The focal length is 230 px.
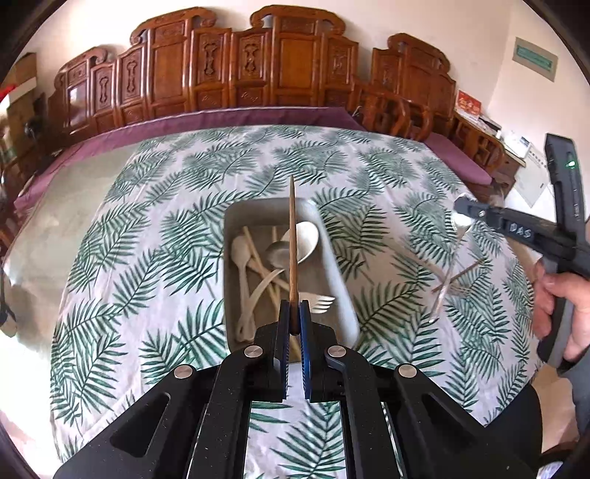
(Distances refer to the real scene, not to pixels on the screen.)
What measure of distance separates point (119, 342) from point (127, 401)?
75mm

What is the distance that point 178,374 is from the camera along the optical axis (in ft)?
0.208

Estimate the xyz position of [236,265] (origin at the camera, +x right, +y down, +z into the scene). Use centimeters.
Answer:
(-7.2, 1.8, 27.4)

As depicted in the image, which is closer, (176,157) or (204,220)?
(204,220)

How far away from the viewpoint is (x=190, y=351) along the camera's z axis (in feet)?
0.704

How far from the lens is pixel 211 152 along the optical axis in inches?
18.43

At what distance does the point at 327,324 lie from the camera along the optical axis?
0.819 ft

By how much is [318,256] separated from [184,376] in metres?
0.257

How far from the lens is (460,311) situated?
10.81 inches

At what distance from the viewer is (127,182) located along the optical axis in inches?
15.30

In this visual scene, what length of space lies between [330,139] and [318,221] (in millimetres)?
383

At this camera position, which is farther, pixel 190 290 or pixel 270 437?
pixel 190 290

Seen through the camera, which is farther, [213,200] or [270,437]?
[213,200]

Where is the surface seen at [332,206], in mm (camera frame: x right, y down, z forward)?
(66, -77, 384)

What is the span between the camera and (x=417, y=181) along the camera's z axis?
0.487 meters

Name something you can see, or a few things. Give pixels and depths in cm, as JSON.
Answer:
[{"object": "grey tray", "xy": [339, 280], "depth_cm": 23.2}, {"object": "leaf-print tablecloth", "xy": [147, 258], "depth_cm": 28.0}, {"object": "thin metal utensil", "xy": [441, 296], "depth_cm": 28.9}]

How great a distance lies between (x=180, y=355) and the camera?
0.210 metres

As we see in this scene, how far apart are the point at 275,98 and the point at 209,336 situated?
1.221m
